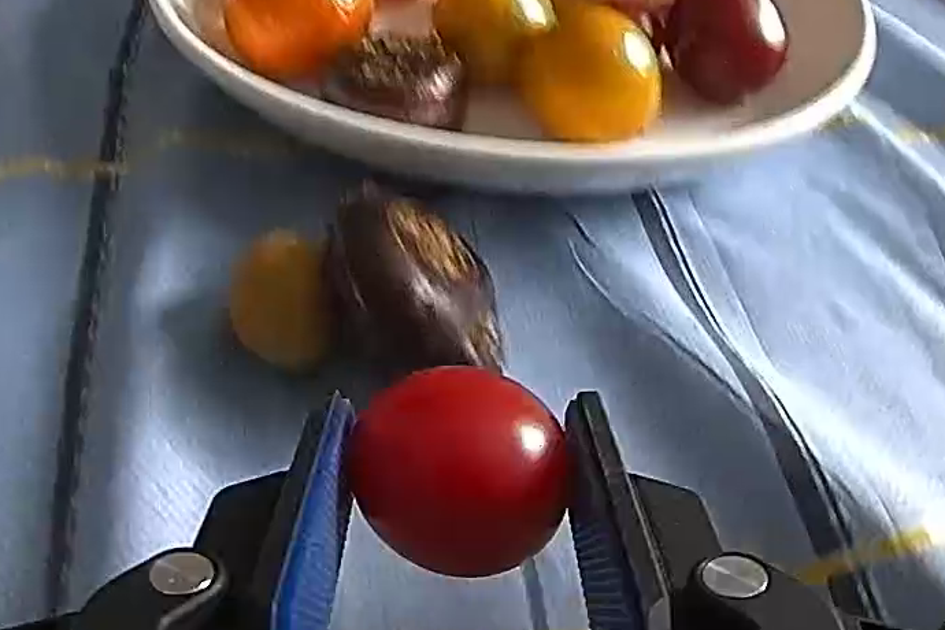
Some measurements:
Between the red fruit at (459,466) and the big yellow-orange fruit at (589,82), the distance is 14.0 cm.
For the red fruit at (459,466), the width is 3.1 cm.
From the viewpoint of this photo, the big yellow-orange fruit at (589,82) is 22.6 cm away.
